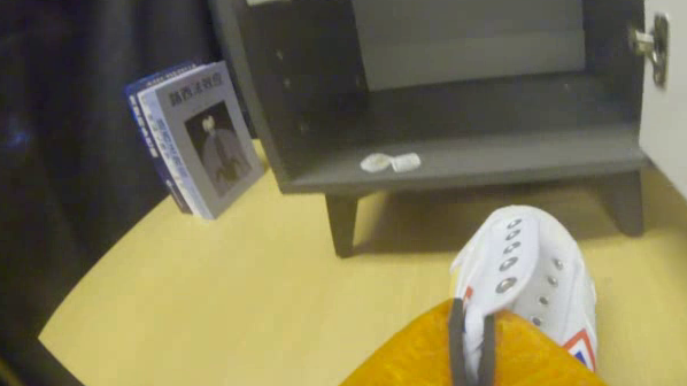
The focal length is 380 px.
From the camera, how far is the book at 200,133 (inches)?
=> 23.1 inches.
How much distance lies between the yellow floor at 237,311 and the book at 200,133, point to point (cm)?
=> 32.7 centimetres.
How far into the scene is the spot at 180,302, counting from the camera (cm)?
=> 45.6 centimetres.
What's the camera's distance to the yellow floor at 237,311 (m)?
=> 0.420 metres.
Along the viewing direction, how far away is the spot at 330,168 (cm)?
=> 38.3 centimetres.
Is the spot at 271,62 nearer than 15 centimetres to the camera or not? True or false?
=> False.
